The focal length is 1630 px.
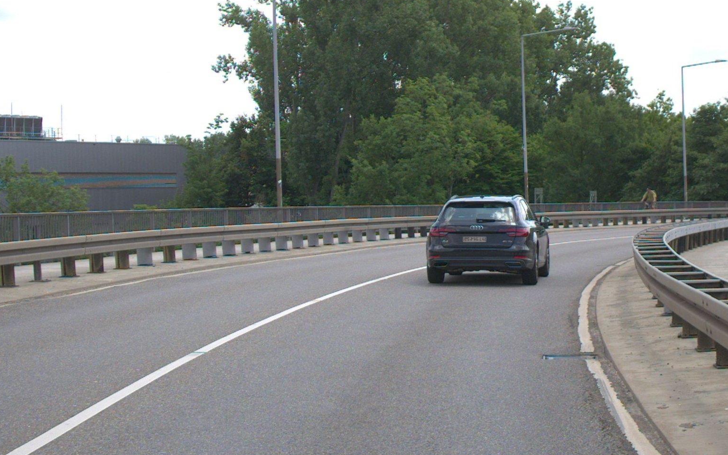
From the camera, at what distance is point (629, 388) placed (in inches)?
495

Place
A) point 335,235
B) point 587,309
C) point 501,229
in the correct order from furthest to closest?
1. point 335,235
2. point 501,229
3. point 587,309

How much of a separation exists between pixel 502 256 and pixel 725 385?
507 inches

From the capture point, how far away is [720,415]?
34.4ft

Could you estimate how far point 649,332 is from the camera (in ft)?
55.0

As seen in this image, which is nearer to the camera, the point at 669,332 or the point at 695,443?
the point at 695,443

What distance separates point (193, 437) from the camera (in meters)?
10.1

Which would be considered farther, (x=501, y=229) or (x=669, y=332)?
(x=501, y=229)

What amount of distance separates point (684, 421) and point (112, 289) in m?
14.7

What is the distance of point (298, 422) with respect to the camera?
35.4 ft

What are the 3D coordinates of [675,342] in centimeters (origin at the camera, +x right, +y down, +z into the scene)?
(295, 109, 1540)

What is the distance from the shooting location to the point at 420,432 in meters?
10.4

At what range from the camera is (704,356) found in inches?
551

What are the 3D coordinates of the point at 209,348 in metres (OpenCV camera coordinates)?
(-1.47, 1.15, 15.51)

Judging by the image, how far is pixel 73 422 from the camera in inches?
421

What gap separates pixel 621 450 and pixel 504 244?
15179 mm

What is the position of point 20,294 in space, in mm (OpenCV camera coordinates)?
(-4684, 910, 22183)

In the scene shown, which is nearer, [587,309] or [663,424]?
[663,424]

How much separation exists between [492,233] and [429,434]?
1467cm

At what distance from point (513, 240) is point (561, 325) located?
6220 mm

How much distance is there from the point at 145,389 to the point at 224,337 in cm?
419

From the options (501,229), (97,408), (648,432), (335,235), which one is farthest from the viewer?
(335,235)

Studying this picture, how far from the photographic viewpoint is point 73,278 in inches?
1005
